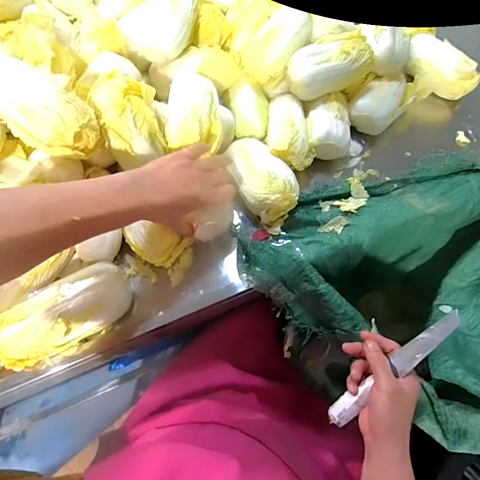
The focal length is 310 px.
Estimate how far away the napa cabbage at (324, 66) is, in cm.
49.0
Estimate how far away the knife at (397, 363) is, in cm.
38.4
